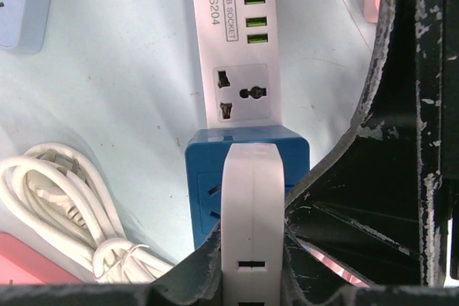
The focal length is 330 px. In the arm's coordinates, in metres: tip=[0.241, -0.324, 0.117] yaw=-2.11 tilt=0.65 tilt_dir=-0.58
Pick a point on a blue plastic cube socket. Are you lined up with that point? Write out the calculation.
Blue plastic cube socket: pixel (206, 151)
Spot straight below the gripper: (254, 228)
Offset right in the picture ≈ -0.021 m
Offset up in the picture ≈ 0.034 m
Picture right, in the arm's axes = (cos(yaw), sin(yaw)) = (cos(-2.11), sin(-2.11)) = (-0.513, -0.858)
Picture up, in the arm's axes = (-sin(yaw), cos(yaw)) = (0.858, -0.513)
Move = offset right × picture right + offset up × picture up = -0.021 × (-0.513, -0.858) + 0.034 × (0.858, -0.513) = (0.040, 0.001) m
Goal = tip + move = (0.241, -0.324) + (0.040, 0.001) = (0.281, -0.323) m
Distance to move = √(0.040² + 0.001²) = 0.040 m
Lined up (within 0.02 m)? 0.040 ≥ 0.02, so no
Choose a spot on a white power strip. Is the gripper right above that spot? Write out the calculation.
White power strip: pixel (236, 22)
Spot straight below the gripper: (254, 228)
Offset right in the picture ≈ -0.008 m
Offset up in the picture ≈ 0.103 m
Picture right, in the arm's axes = (cos(yaw), sin(yaw)) = (cos(-2.11), sin(-2.11)) = (-0.513, -0.858)
Picture up, in the arm's axes = (-sin(yaw), cos(yaw)) = (0.858, -0.513)
Move = offset right × picture right + offset up × picture up = -0.008 × (-0.513, -0.858) + 0.103 × (0.858, -0.513) = (0.092, -0.046) m
Goal = tip + move = (0.241, -0.324) + (0.092, -0.046) = (0.333, -0.370) m
Distance to move = √(0.092² + (-0.046)²) = 0.103 m
Lined up (within 0.02 m)? 0.103 ≥ 0.02, so no
